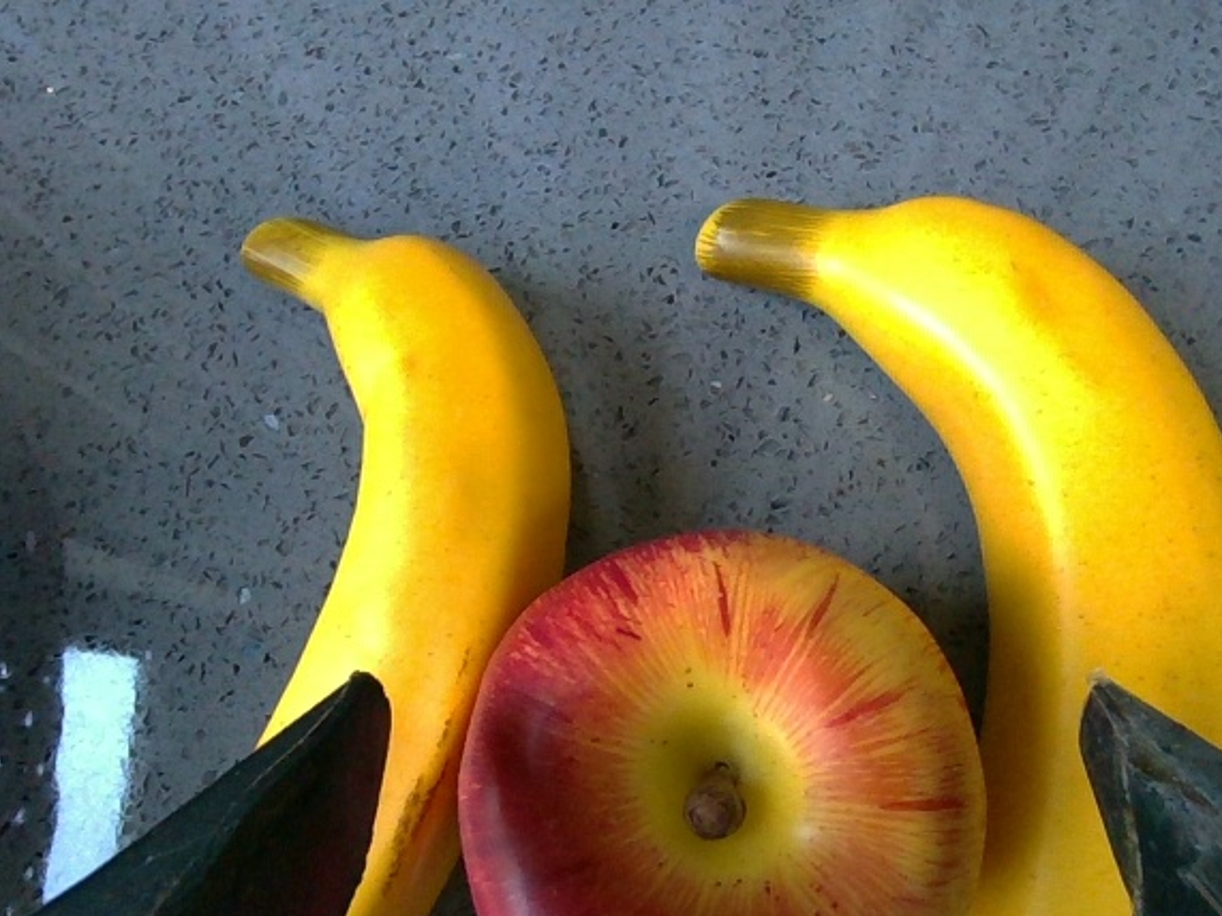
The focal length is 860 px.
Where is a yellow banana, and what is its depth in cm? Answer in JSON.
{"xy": [463, 501], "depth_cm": 13.9}
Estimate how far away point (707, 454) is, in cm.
18.0
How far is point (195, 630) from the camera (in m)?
0.174
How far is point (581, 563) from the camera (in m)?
0.175
